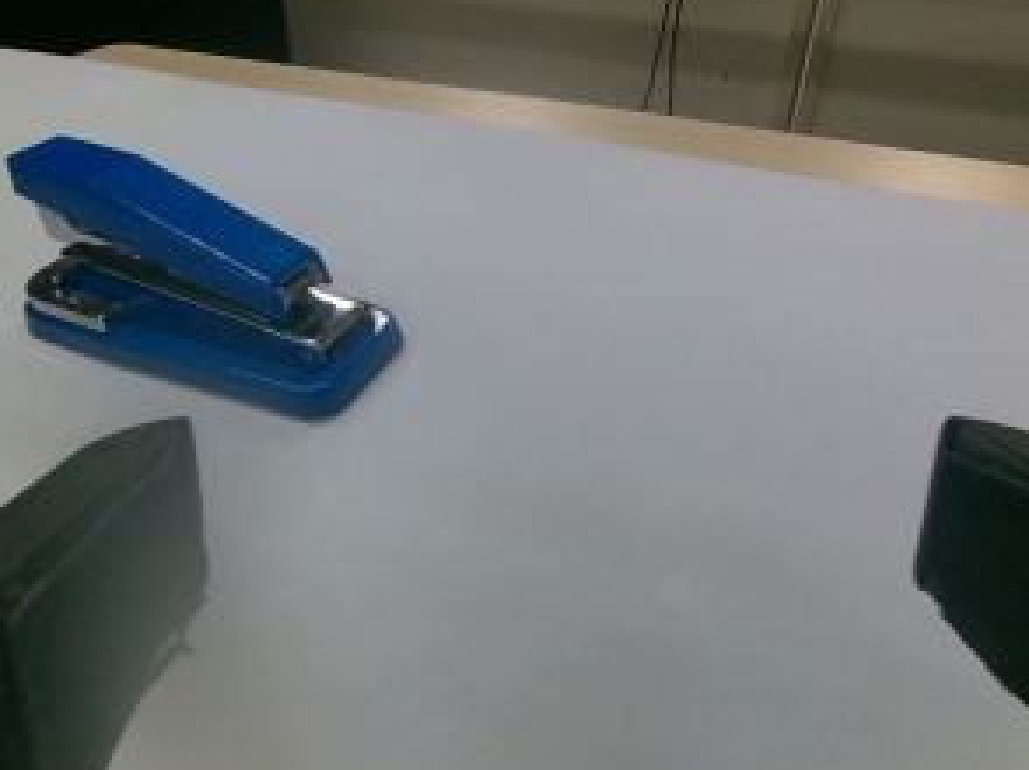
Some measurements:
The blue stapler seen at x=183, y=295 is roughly 57 millimetres across.
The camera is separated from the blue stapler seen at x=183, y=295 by 240 millimetres.
